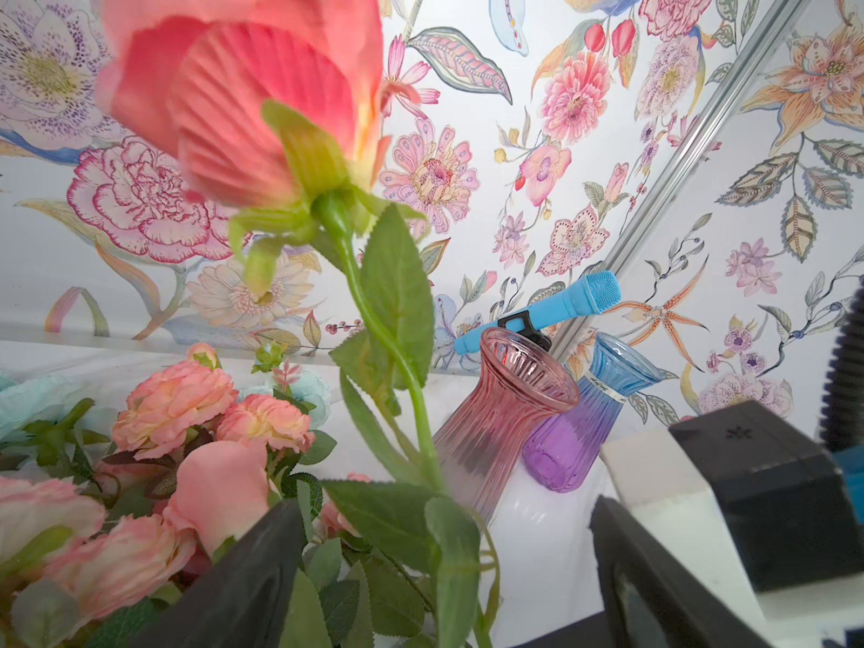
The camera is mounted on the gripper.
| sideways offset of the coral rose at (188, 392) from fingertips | left: 177 mm |
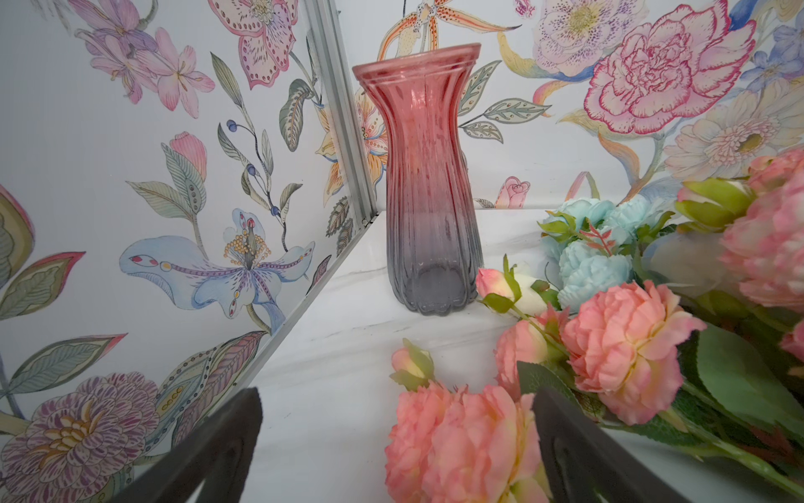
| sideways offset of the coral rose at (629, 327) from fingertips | right: 115 mm |
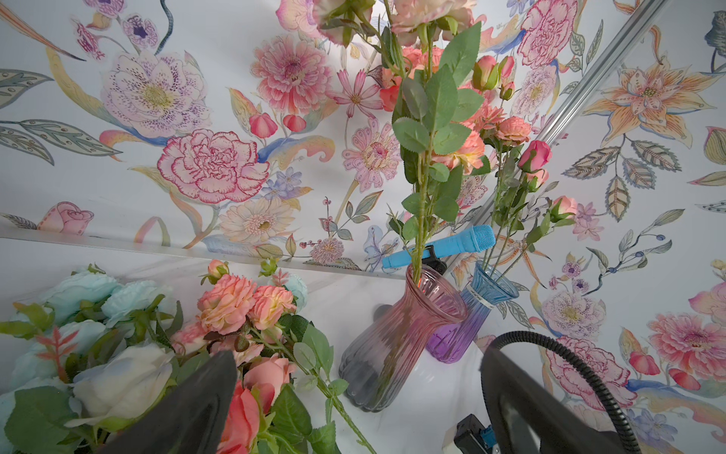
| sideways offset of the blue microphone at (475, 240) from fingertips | right: 213 mm |
